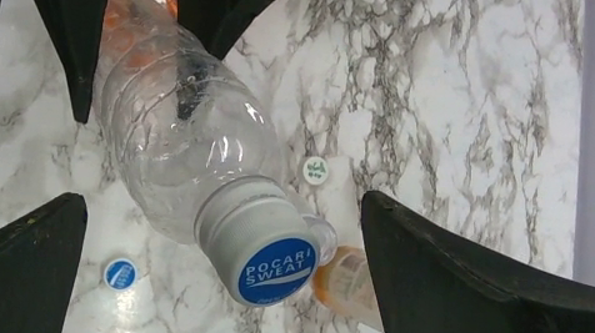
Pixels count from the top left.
**To stop the orange-liquid bottle seen at (341,283) from being pushed sideways into the blue bottle cap seen at (119,273), which side of the orange-liquid bottle seen at (341,283) should a stopper go on, right or left, as the camera sees it?**
Left

**The blue bottle cap seen at (119,273) would linger in the frame longest under a pan in which direction, left or right?**
Left

